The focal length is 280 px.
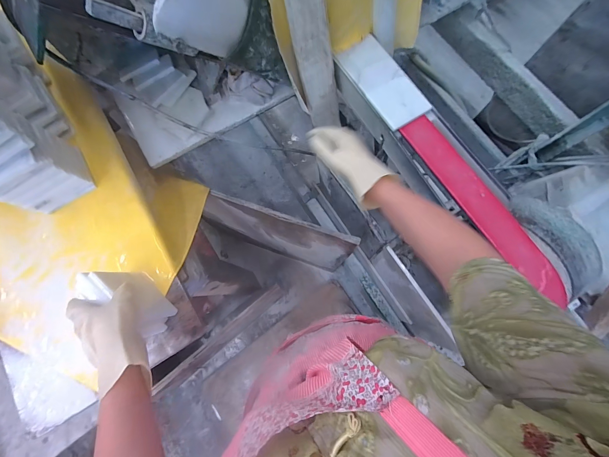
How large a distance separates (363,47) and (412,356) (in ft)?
2.080

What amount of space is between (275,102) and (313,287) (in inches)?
32.06

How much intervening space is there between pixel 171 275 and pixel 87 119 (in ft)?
1.283

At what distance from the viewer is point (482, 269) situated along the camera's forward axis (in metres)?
0.289

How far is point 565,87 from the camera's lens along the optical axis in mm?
1013

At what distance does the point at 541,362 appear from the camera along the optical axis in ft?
0.620

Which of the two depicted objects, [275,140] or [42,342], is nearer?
[42,342]

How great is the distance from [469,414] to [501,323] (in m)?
0.083

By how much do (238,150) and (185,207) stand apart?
0.897m

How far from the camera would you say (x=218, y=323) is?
118.8 cm

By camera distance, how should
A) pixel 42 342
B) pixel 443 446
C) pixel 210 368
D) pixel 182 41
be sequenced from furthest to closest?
pixel 210 368
pixel 42 342
pixel 182 41
pixel 443 446

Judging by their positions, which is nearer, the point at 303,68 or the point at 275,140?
the point at 303,68

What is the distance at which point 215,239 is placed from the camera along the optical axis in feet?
4.300

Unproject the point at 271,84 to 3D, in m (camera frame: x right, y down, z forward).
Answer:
(-0.076, -0.329, 0.639)

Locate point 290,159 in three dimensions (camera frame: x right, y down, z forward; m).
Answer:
(-0.062, -0.310, 1.248)

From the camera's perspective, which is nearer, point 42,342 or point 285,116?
point 42,342

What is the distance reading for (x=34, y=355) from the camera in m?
0.462

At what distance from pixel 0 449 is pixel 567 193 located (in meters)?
1.886

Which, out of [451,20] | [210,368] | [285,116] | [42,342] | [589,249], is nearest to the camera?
[42,342]

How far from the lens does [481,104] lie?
145.7 cm

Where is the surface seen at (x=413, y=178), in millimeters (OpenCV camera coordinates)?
(228, -105, 587)

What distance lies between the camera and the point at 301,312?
4.083 ft

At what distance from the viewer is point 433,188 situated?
0.557m
